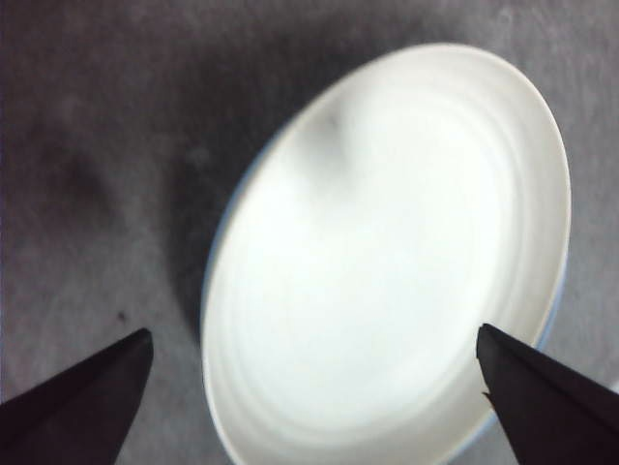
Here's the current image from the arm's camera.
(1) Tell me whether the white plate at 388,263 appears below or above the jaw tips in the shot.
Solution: above
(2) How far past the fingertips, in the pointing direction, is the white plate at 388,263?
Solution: 8.6 centimetres
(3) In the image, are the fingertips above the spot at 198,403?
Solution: yes
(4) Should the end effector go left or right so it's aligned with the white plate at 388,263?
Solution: right
